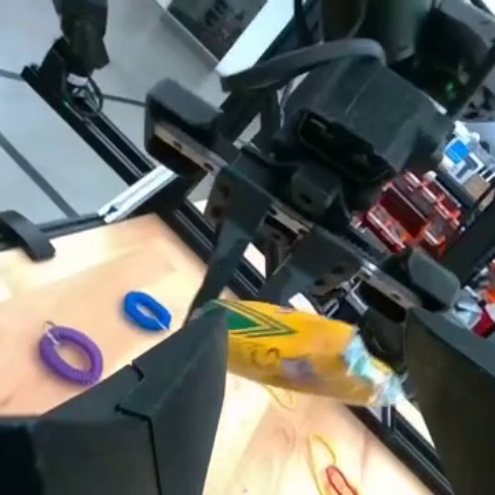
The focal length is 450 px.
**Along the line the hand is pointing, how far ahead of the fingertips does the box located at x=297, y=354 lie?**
21 millimetres

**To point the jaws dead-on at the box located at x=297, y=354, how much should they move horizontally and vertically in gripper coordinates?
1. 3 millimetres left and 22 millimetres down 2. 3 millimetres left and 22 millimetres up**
1. 3 millimetres left and 22 millimetres down

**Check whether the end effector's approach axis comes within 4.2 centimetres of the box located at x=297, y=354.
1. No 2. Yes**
2. Yes

